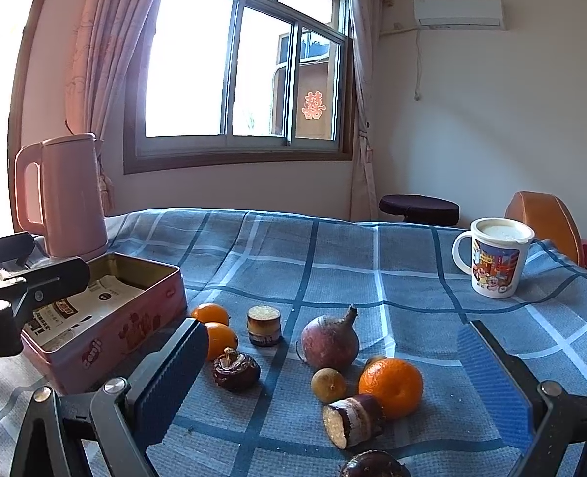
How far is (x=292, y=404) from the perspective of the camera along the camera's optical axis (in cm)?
20.9

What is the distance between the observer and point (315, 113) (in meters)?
2.19

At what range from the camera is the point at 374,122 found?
99.26 inches

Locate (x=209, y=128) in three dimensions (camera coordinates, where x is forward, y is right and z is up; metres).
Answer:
(1.526, -0.471, 0.590)

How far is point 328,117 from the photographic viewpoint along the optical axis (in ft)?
7.59

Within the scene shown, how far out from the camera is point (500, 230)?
14.27 inches

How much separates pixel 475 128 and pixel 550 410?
251.8cm

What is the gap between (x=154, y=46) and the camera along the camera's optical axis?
1.12 meters

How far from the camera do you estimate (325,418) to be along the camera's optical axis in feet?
0.58

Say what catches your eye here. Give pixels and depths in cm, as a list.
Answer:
- pink open tin box (107, 333): 22.6 cm
- cartoon mug (496, 259): 33.3 cm
- red radish (329, 341): 23.0 cm
- small yellow-green fruit (328, 385): 20.4 cm

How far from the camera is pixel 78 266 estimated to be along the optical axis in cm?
12.9

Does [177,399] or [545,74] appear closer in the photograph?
[177,399]

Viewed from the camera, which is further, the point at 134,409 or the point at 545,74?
the point at 545,74

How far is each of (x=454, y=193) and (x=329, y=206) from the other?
1.04 m

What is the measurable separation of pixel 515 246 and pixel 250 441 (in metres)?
0.37

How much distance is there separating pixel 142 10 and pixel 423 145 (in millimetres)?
2251

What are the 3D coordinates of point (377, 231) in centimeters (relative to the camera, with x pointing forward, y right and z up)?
(48.9, 14.0, 1.1)

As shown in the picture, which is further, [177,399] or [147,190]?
[147,190]
